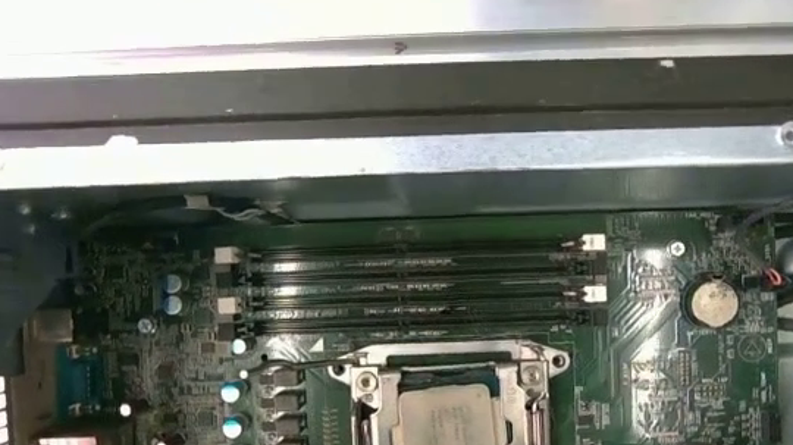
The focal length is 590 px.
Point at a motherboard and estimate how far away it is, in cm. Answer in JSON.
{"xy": [276, 391], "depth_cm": 24.6}
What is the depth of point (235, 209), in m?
0.221
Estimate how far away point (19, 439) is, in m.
0.216
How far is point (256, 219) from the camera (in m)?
0.241
